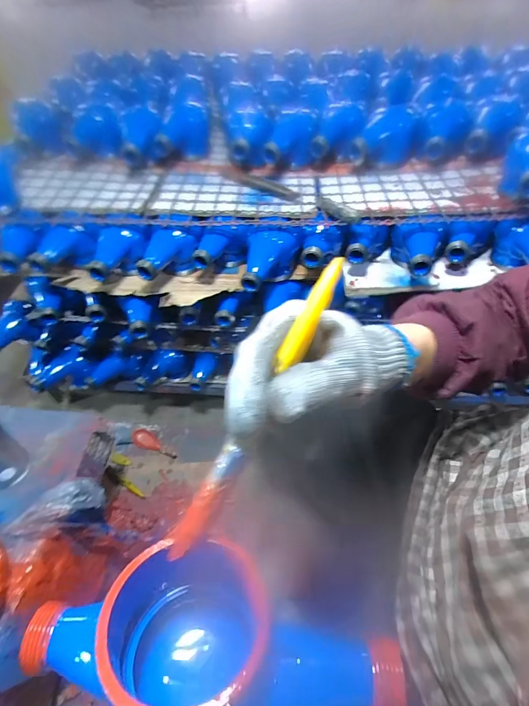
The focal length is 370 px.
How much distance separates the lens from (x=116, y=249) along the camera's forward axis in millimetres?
599

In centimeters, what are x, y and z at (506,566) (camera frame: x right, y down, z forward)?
(15.7, 13.9, 23.7)

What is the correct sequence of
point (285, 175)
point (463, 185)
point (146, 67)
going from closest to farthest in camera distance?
point (463, 185) → point (285, 175) → point (146, 67)

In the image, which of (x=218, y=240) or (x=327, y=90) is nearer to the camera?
(x=218, y=240)

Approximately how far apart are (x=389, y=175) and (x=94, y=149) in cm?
53.5

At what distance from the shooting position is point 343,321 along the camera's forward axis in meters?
0.229

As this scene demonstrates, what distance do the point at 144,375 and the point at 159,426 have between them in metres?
0.132

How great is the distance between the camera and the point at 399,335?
0.265 metres

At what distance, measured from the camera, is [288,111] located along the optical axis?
2.084ft

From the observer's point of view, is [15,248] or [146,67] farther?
[146,67]

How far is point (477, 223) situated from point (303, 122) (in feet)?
1.066

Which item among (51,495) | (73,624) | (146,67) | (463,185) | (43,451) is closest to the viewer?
(73,624)

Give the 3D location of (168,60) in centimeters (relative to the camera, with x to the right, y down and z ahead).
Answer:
(-20.7, -63.3, 80.5)

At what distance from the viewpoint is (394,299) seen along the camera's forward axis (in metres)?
0.674

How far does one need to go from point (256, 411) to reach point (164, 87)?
0.826 metres

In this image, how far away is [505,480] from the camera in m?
0.249

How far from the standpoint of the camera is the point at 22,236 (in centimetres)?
59.4

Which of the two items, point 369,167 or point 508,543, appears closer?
point 508,543

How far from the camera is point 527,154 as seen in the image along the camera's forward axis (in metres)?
0.524

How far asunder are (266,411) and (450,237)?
523mm

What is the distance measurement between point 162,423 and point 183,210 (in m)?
0.486

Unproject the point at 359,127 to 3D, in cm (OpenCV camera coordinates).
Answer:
(15.3, -36.3, 60.3)

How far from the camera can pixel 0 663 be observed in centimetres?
37.2
